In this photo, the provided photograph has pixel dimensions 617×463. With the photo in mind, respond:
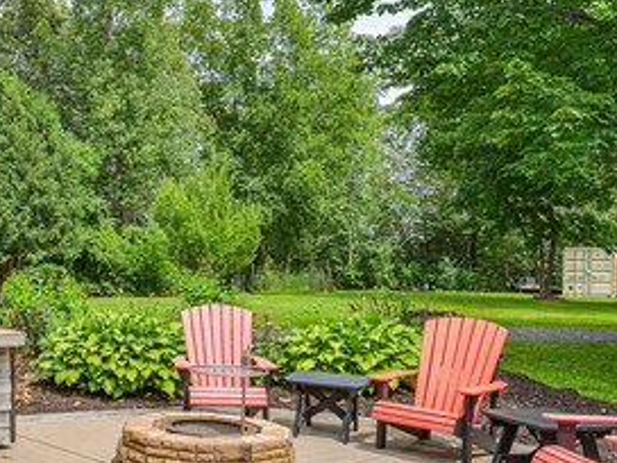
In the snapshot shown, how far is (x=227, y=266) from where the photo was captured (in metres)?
16.9

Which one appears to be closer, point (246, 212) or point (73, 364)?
point (73, 364)

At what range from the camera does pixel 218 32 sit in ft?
93.8

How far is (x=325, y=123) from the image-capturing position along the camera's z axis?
29.0 m

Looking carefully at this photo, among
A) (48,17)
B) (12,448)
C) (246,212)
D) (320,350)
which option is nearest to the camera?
(12,448)

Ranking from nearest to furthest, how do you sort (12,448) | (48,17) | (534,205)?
(12,448), (534,205), (48,17)

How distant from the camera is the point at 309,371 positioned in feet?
23.1

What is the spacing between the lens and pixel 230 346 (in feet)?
20.9

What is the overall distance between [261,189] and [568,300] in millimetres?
9290

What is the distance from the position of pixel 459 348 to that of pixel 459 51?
5.52 m

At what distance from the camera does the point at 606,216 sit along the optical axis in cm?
2890

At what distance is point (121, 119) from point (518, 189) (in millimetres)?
10747

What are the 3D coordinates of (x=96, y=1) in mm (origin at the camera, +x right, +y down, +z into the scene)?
(-6116, -6675, 24174)

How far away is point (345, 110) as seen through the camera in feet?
95.6

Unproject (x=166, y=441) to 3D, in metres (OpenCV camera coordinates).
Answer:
(-0.70, 1.04, 4.13)

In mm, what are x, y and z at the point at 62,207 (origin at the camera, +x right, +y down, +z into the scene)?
(-5311, -530, 17884)

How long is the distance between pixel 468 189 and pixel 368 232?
306 inches

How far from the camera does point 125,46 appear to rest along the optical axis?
24028 mm

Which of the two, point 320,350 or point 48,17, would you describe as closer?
point 320,350

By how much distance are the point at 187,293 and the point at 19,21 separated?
20.6m

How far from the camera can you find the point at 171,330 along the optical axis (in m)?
7.48

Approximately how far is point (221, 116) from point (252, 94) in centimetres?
131
